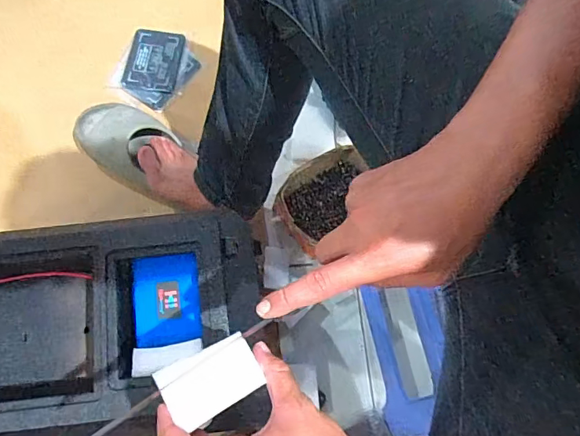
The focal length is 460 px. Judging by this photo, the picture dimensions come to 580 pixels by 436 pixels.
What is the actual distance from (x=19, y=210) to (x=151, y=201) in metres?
0.238

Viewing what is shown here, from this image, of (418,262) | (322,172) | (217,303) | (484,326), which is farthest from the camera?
(322,172)

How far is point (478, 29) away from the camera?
0.434m

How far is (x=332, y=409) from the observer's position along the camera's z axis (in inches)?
29.07

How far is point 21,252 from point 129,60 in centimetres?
56.7

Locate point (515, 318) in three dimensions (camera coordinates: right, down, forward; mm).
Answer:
(176, 79, 382)

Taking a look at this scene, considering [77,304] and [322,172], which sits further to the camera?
[322,172]

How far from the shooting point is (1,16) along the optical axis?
88.7 cm

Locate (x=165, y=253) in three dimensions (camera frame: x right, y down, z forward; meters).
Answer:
(-0.135, 0.038, 0.486)

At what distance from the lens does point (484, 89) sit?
1.092 feet

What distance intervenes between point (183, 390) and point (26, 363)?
0.292m

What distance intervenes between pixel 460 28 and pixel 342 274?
27.6cm

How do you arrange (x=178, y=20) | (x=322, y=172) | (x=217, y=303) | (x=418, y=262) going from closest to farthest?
1. (x=418, y=262)
2. (x=217, y=303)
3. (x=322, y=172)
4. (x=178, y=20)

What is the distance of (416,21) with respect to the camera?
1.423 ft

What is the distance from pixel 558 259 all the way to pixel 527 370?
0.088 m

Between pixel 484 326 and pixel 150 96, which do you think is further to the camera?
pixel 150 96

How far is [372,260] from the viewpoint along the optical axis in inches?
11.77

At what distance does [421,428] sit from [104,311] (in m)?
0.465

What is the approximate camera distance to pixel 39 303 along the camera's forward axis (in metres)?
0.530

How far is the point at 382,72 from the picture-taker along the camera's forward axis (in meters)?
0.452

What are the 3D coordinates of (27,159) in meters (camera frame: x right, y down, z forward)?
(-0.486, -0.109, 0.811)

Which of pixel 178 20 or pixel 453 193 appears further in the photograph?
pixel 178 20

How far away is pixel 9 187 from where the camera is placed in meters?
0.793
